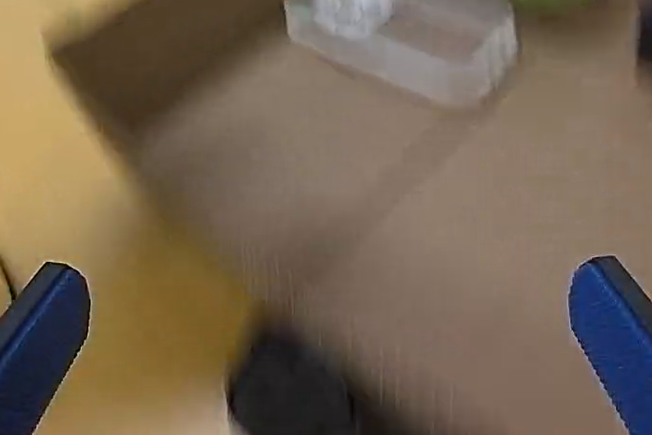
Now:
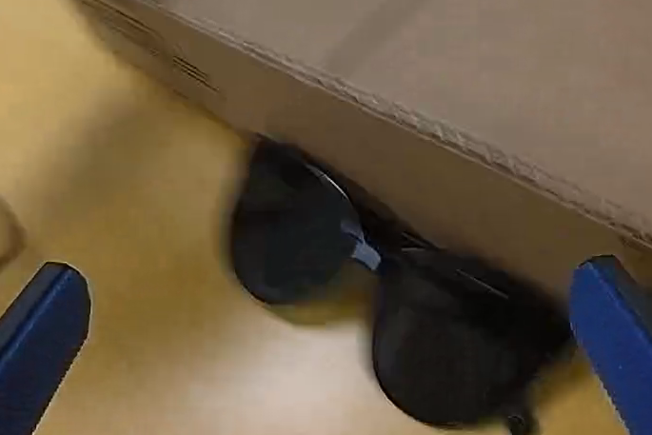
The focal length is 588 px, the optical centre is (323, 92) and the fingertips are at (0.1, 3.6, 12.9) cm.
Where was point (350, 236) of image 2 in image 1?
[340, 409]
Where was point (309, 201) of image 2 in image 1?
[305, 373]
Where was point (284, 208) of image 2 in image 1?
[277, 382]
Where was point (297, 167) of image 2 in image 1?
[296, 341]
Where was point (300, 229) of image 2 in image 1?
[291, 398]
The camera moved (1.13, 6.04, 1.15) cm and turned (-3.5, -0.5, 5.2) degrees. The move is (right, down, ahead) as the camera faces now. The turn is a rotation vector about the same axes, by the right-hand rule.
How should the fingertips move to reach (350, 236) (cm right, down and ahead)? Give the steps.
Match in image 1: (340, 409)
Lens distortion: too large to triangulate
Estimated depth ≈ 19.7 cm
Right of the camera = (x - centre x) * depth / focal length = (350 - 323) * 19.7 / 588 = 0.9 cm
Down from the camera = (y - centre y) * depth / focal length = (236 - 92) * 19.7 / 588 = 4.8 cm
From the fingertips = (right, down, depth) - fingertips = (0.9, 4.8, 19.7) - (0.1, 3.6, 12.9) = (0.8, 1.2, 6.8) cm
Is that point where the fingertips would close? no
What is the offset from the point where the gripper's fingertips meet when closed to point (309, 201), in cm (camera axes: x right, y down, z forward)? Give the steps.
Match in image 1: (305, 373)
Lens distortion: too large to triangulate
Estimated depth ≈ 21.0 cm
Right of the camera = (x - centre x) * depth / focal length = (309 - 323) * 21.0 / 588 = -0.5 cm
Down from the camera = (y - centre y) * depth / focal length = (201 - 92) * 21.0 / 588 = 3.9 cm
From the fingertips = (right, down, depth) - fingertips = (-0.5, 3.9, 21.0) - (0.1, 3.6, 12.9) = (-0.6, 0.3, 8.1) cm
Is that point where the fingertips would close? no
